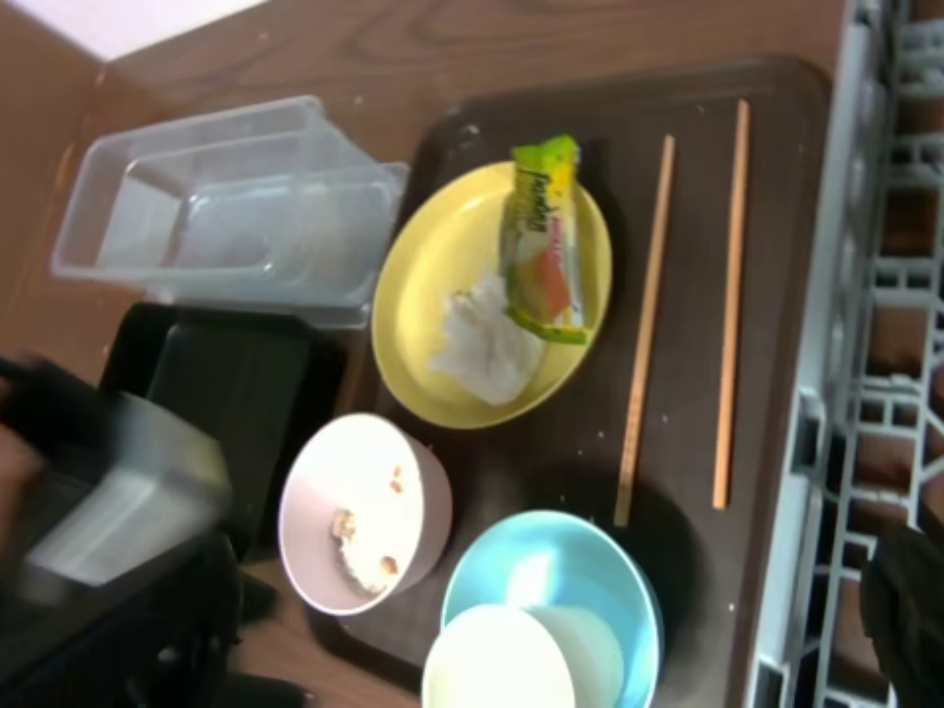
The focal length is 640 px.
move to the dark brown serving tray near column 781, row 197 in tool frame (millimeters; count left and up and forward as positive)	(-131, 2, 284)
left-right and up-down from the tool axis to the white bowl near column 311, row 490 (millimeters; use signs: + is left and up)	(156, -192)
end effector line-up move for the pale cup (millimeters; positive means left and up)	(19, -169)
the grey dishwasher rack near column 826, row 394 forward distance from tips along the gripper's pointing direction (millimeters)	142
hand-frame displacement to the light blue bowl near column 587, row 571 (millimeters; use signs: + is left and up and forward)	(-23, -175, 187)
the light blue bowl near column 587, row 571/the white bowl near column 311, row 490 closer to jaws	light blue bowl
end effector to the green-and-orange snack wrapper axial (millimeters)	316
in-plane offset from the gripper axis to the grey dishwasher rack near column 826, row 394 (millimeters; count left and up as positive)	(-108, -44)
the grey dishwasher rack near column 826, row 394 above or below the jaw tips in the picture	above
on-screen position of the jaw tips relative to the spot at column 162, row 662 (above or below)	above
